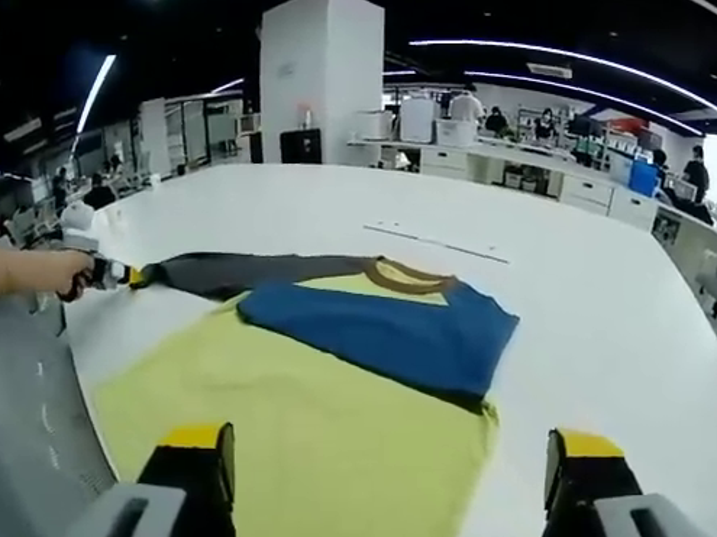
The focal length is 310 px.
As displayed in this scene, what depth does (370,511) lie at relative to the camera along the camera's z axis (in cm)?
15.7

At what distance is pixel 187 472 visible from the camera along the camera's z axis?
6.4 cm

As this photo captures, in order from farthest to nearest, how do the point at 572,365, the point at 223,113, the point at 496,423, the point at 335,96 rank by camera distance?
the point at 223,113
the point at 335,96
the point at 572,365
the point at 496,423

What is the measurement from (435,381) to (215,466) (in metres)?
0.221

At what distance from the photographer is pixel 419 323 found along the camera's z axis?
32.9cm

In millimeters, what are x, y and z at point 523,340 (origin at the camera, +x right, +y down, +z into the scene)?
(186, 81, 303)

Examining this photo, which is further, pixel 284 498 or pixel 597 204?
pixel 597 204

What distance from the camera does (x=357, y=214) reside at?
2.246ft

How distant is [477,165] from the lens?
8.020 feet

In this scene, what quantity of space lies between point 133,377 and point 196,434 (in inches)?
10.77

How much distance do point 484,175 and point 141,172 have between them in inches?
218.05

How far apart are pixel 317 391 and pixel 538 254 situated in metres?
0.464

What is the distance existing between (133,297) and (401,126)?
8.070 ft

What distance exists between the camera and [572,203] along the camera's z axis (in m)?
1.798

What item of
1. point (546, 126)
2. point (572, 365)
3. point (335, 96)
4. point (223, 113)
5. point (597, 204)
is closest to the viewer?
point (572, 365)

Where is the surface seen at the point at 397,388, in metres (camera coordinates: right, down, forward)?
(0.034, 0.107, 0.256)

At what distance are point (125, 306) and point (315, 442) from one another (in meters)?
0.404

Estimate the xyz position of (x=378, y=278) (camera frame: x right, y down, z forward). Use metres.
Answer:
(0.028, 0.014, 0.419)

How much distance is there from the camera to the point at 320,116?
2689 millimetres

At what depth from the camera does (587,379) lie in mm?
237

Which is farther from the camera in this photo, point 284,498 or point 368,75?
point 368,75

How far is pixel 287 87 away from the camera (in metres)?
2.752
